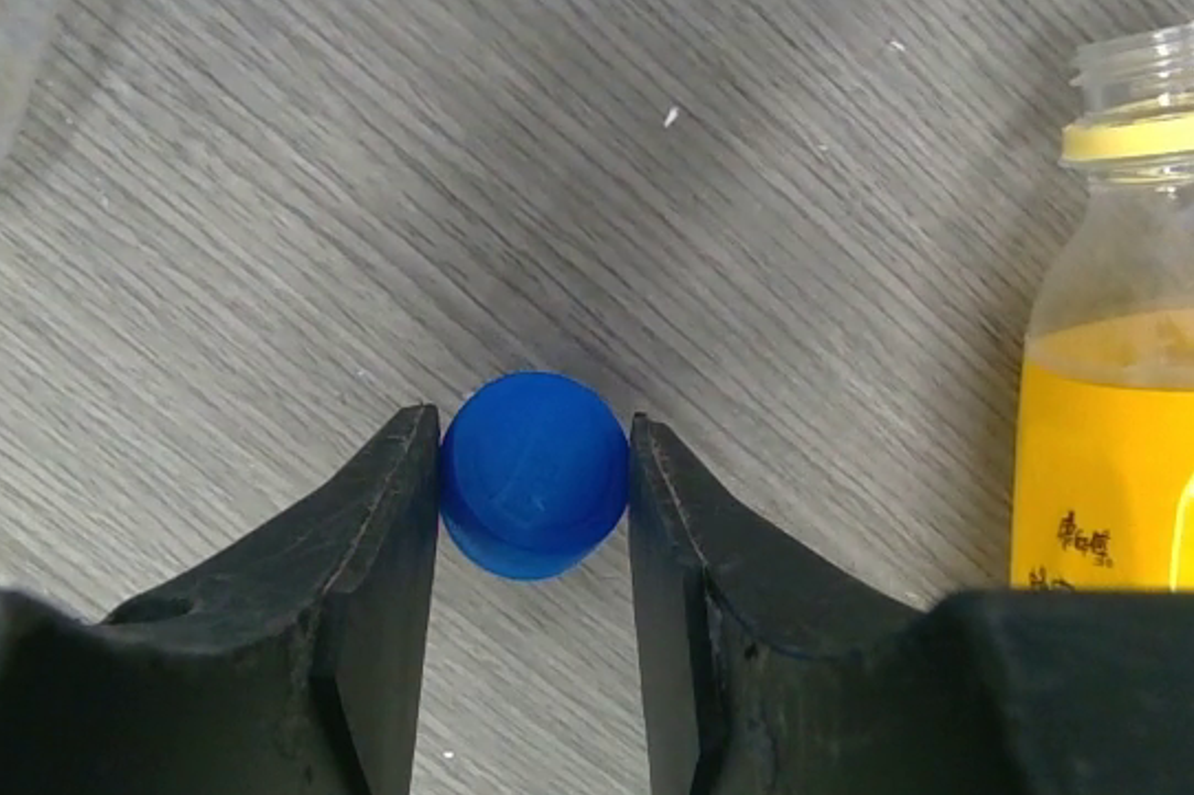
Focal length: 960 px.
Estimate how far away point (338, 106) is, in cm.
15.3
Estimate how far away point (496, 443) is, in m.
0.139
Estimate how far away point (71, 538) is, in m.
0.172
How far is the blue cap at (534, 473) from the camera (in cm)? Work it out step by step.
Real span ≈ 3.0 cm
Endpoints: (534, 373), (534, 578)
Apparent span = 578 - 373 = 205 px
Depth = focal length * real span / apparent span = 960 * 3.0 / 205 = 14.0 cm
